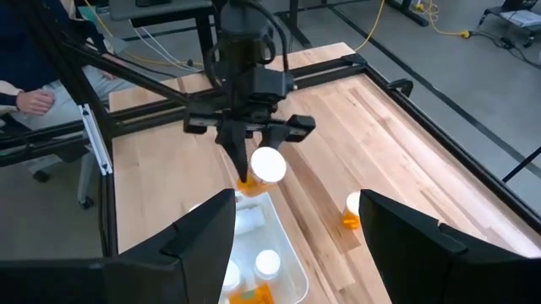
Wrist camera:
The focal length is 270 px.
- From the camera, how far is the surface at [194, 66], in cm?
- 243.9cm.
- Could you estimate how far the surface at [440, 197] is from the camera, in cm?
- 56.3cm.
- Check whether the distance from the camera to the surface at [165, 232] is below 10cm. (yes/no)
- Yes.
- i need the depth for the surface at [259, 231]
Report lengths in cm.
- 50.7cm.
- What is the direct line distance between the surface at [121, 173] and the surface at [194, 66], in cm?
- 205.2cm.
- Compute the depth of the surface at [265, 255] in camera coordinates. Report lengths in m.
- 0.410m.
